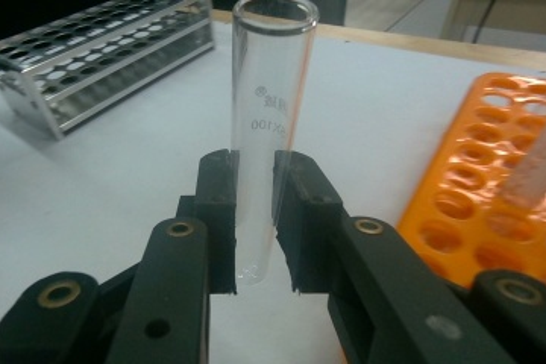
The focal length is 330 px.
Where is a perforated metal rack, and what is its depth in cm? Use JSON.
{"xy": [65, 67], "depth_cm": 31.6}
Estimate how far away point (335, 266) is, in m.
0.077
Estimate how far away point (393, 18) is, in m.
2.310
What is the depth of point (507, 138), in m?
0.188
